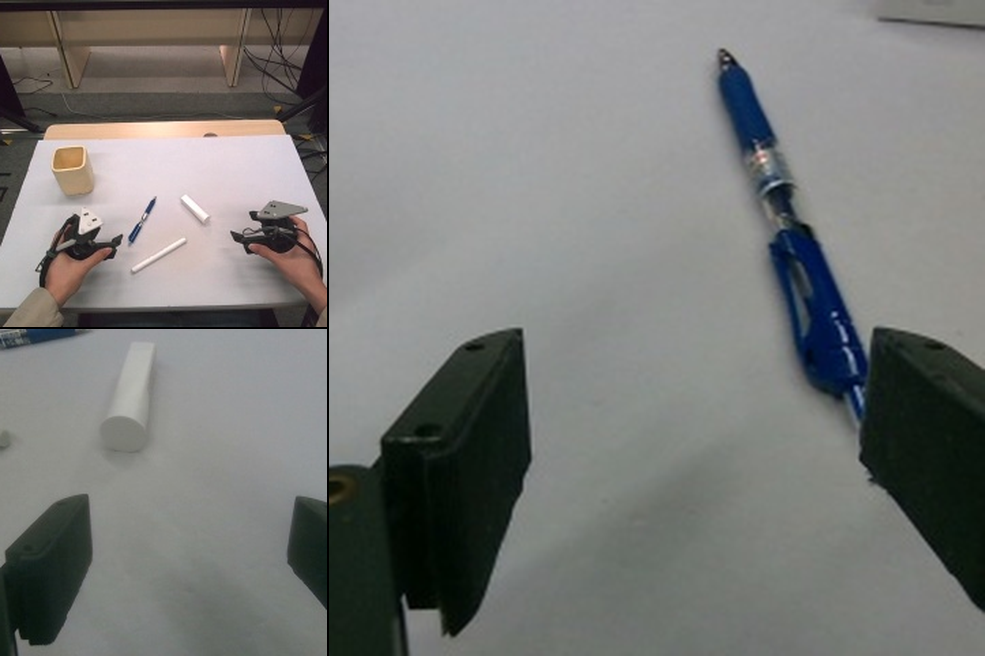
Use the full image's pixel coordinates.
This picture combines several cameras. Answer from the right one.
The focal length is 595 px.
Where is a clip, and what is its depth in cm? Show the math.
Location: (794, 258)
Opposite edges: (794, 322), (842, 302)
Apparent size = √((842 - 794)² + (322 - 302)²) = 52 px
Actual size ≈ 1.4 cm
Depth = focal length × actual size / apparent size = 595 × 1.4 / 52 = 16.0 cm
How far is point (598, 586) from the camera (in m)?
0.132
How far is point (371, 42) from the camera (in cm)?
24.9
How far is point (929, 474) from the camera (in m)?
0.085
